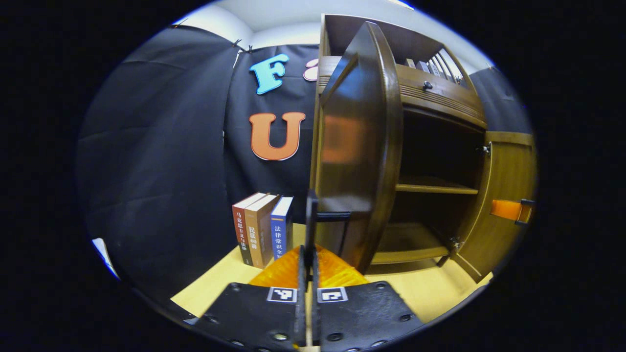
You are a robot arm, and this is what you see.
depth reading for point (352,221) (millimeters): 153
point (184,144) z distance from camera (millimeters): 495
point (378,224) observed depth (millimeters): 117
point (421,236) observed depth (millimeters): 490
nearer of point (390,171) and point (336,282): point (336,282)
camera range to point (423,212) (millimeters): 607
